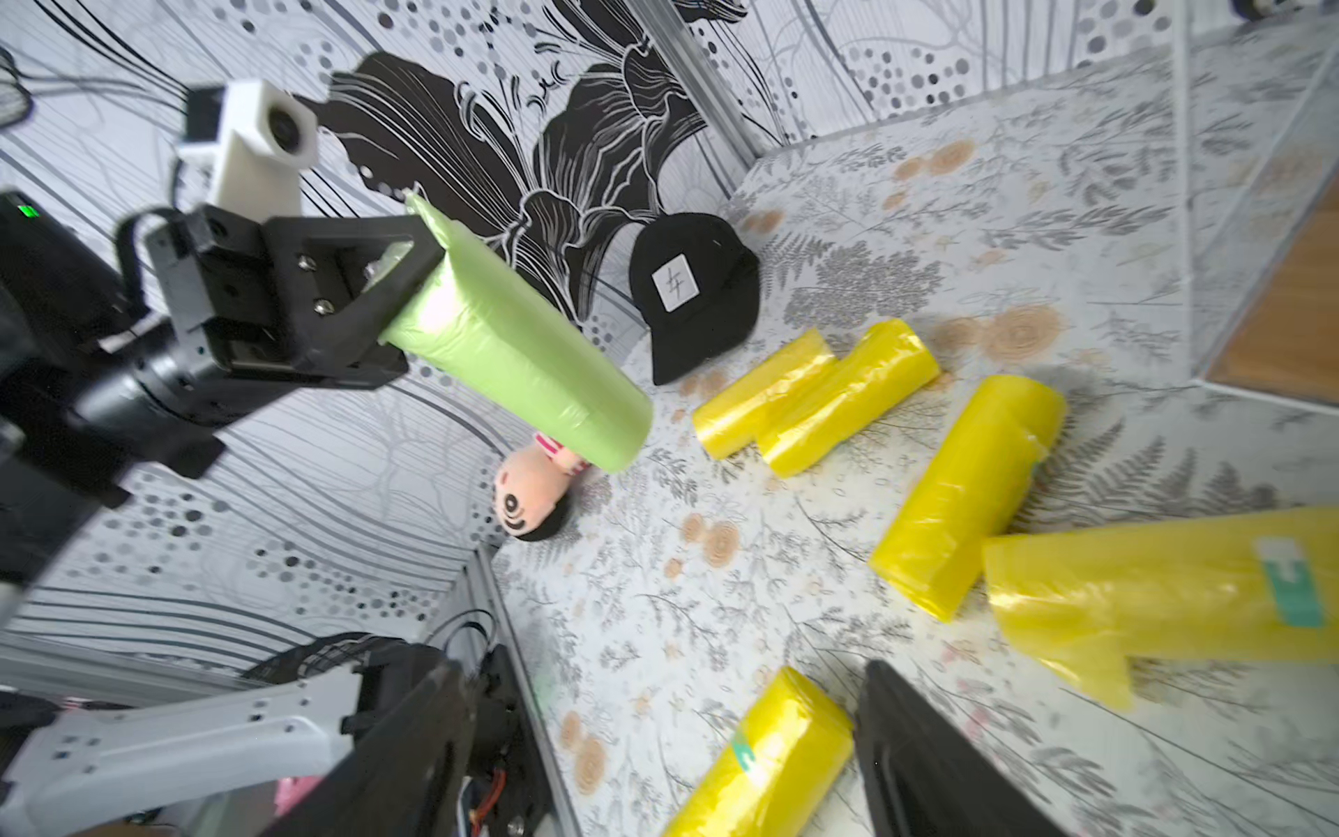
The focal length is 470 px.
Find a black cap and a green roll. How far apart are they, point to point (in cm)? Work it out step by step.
Black cap: pixel (690, 271), depth ~ 56.7 cm
Green roll: pixel (476, 323), depth ~ 22.3 cm
Difference across the image ~ 17.4 cm
Depth difference = 56.7 - 22.3 = 34.4 cm
Total distance = sqrt(difference across the image**2 + depth difference**2) = sqrt(17.4**2 + 34.4**2) = 38.6 cm
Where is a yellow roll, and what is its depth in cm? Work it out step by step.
Pixel: (964, 501)
Edges: (906, 596), (1037, 383)
Size in pixels = sqrt((1037 - 906)**2 + (596 - 383)**2) = 250 px
Actual size ~ 13.2 cm
Depth = focal length * actual size / size in pixels = 470 * 13.2 / 250 = 24.8 cm
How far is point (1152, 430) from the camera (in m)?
0.248
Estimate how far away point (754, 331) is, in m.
0.528
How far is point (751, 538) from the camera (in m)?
0.392
